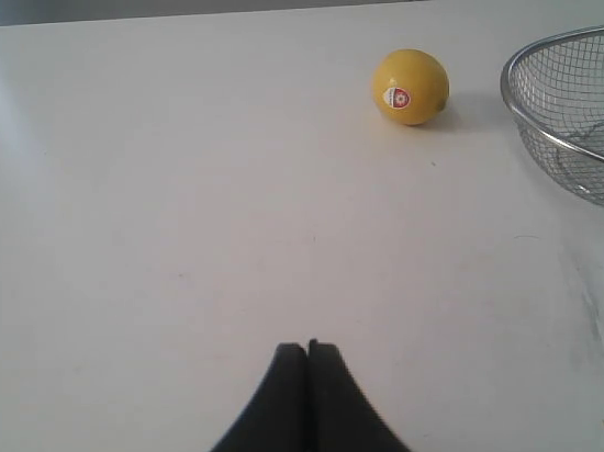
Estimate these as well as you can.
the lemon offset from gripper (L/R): right 8.4 cm
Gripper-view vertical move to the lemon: up
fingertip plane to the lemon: 32.7 cm
